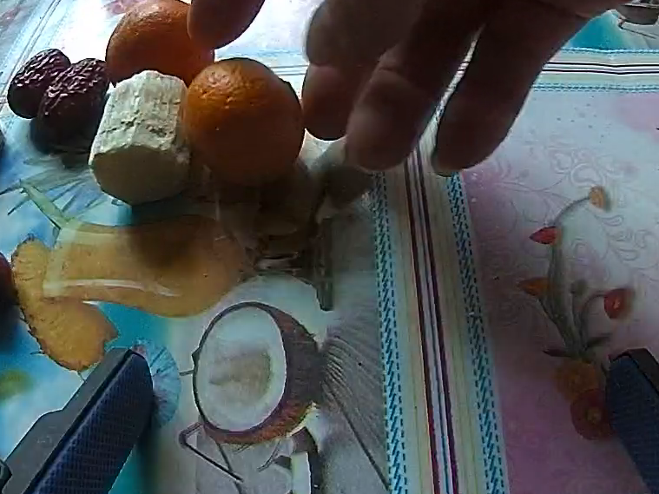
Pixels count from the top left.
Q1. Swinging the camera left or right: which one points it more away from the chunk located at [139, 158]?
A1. Right

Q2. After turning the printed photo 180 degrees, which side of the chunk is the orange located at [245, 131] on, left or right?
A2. Left

